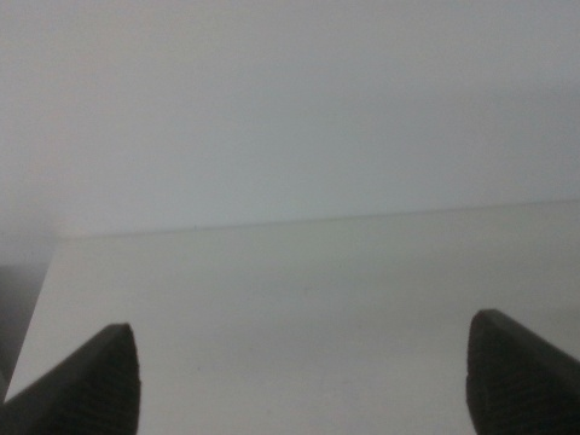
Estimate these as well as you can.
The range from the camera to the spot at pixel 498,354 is 4.0 in.
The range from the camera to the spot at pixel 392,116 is 24.4 in.
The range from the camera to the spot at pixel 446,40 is 22.5 in.
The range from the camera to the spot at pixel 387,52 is 22.6 in.
